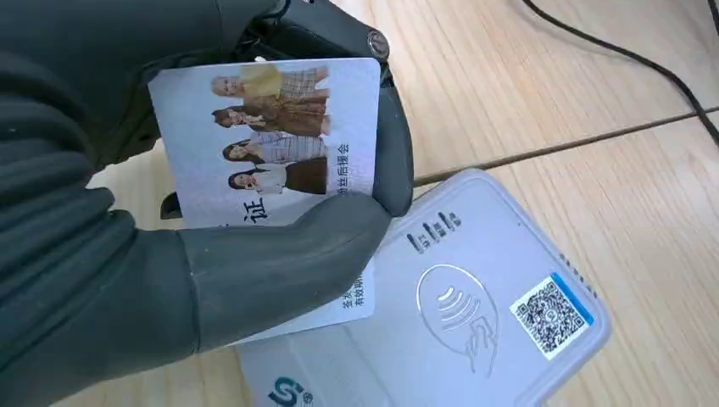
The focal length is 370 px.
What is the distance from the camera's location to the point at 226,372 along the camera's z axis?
136 millimetres

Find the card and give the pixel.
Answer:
(271, 144)

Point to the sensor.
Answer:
(476, 315)
